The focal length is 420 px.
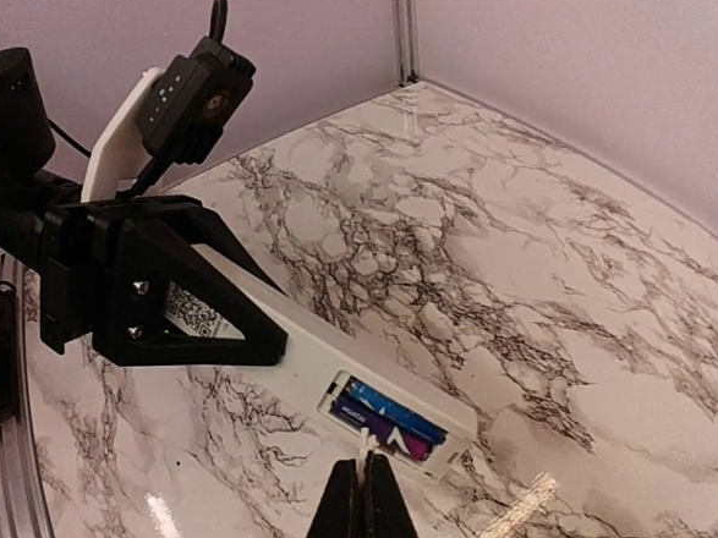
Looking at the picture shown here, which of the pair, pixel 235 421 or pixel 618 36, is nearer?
pixel 235 421

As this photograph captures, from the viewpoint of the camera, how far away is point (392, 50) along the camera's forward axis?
2.390 ft

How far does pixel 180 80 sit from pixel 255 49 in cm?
51.3

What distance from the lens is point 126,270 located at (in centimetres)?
15.1

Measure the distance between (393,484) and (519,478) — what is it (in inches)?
8.78

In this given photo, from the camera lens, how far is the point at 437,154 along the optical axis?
52.0cm

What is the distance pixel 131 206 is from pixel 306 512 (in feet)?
0.720

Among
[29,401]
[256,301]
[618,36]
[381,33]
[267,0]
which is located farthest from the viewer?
[381,33]

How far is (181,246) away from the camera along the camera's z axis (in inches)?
6.35

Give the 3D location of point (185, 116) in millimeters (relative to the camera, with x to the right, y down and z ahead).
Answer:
(-70, -61, 152)

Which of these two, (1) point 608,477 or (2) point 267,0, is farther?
(2) point 267,0

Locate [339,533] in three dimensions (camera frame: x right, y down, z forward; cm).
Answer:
(-0.3, 4.6, 6.4)

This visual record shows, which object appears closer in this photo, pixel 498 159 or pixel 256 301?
pixel 256 301

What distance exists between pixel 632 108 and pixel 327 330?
0.497 metres

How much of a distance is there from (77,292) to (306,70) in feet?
2.004

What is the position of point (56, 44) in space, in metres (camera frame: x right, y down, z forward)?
(-0.390, -0.289, 0.393)

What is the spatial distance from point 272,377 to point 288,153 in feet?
1.449

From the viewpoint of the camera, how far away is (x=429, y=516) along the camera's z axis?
0.793 ft

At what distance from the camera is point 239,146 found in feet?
2.167

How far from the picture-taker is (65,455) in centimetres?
28.0

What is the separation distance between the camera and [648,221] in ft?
1.318

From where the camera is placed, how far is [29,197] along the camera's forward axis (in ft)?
0.570

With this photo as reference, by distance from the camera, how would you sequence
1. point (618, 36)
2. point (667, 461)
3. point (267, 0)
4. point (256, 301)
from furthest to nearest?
point (267, 0) > point (618, 36) > point (667, 461) > point (256, 301)
